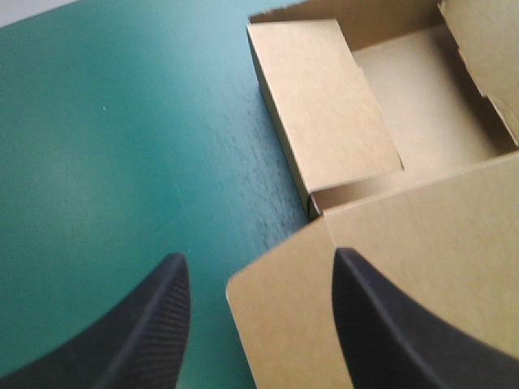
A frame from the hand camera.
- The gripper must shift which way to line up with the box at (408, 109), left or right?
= right
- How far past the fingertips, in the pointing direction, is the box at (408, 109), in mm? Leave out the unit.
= 342
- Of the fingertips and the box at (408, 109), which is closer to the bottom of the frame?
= the fingertips
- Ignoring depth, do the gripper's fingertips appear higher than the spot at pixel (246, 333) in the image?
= yes
